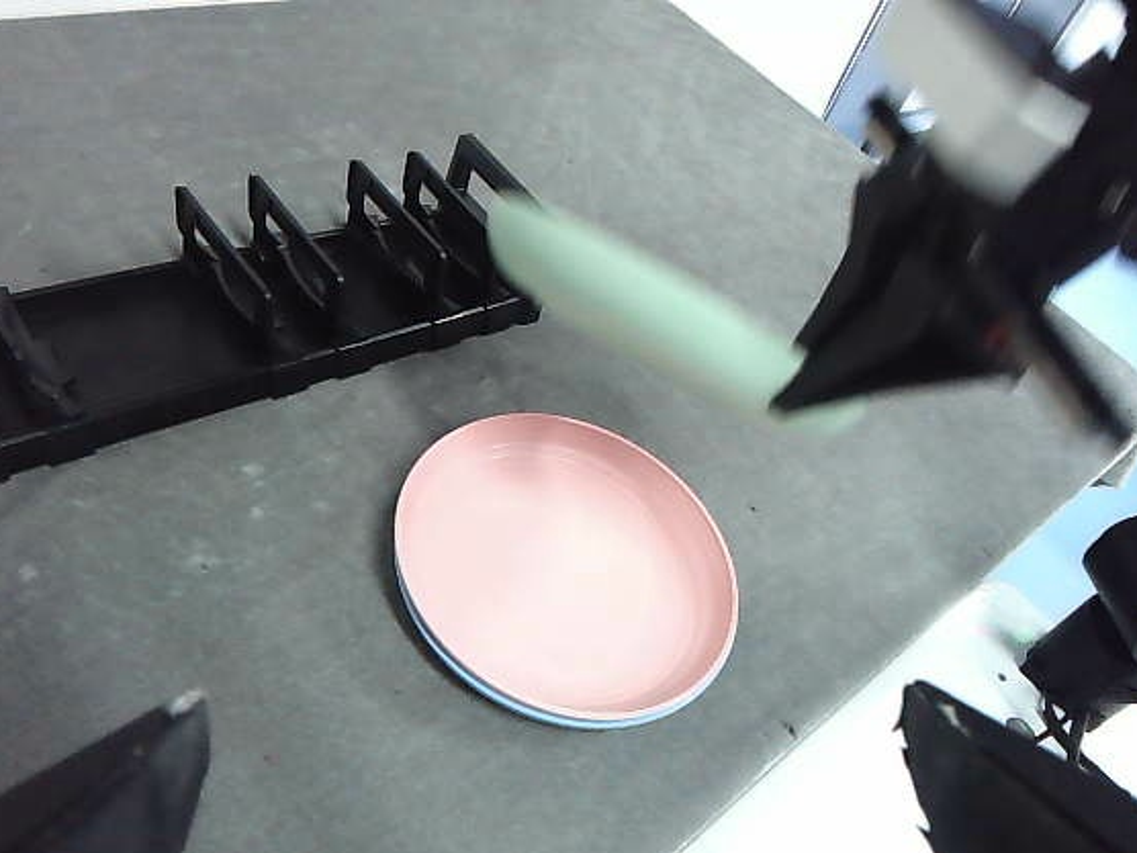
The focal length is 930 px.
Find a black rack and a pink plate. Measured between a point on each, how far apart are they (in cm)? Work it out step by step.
Black rack: pixel (156, 348), depth ≈ 55.6 cm
Pink plate: pixel (563, 563), depth ≈ 54.3 cm
Gap across the image ≈ 27.4 cm
Depth gap = 55.6 - 54.3 = 1.3 cm
Total distance = sqrt(gap across the image^2 + depth gap^2) = sqrt(27.4^2 + 1.3^2) = 27.4 cm
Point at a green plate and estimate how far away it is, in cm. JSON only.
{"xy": [645, 307], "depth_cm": 45.4}
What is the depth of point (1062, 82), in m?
0.307
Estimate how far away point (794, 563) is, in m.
0.610
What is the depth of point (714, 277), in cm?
79.9
